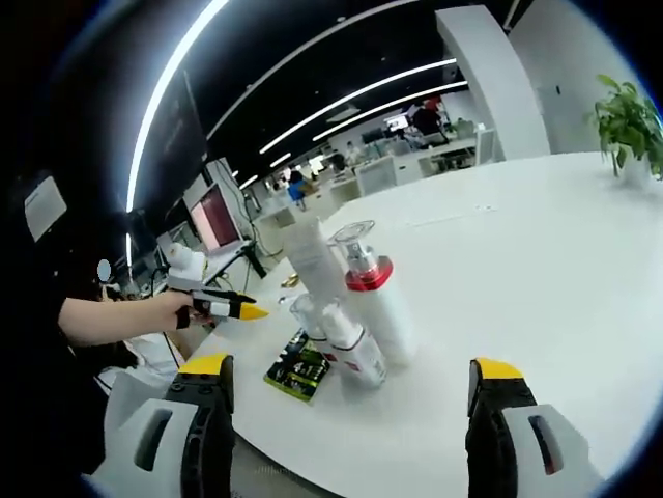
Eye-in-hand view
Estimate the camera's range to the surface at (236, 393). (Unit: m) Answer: 0.279 m.
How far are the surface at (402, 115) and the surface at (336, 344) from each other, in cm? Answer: 545.1 cm.
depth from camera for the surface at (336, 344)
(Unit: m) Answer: 0.189 m.
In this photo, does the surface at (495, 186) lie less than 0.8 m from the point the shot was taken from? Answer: Yep.
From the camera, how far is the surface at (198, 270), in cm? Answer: 30.4 cm.
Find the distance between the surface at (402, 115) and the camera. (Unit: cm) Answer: 421.7 cm.
